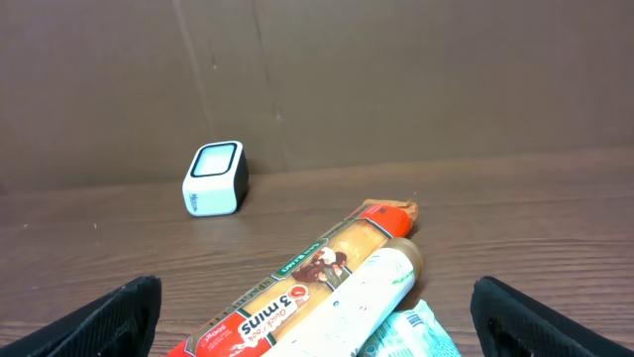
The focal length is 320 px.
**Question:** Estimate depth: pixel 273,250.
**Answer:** Its depth is about 427 mm.

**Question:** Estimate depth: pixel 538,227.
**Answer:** Its depth is about 383 mm.

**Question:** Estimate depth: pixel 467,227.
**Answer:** Its depth is about 405 mm.

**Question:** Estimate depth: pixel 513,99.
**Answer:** Its depth is about 540 mm.

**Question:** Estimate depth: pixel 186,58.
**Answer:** Its depth is about 610 mm.

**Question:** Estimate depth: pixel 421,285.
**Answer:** Its depth is about 332 mm.

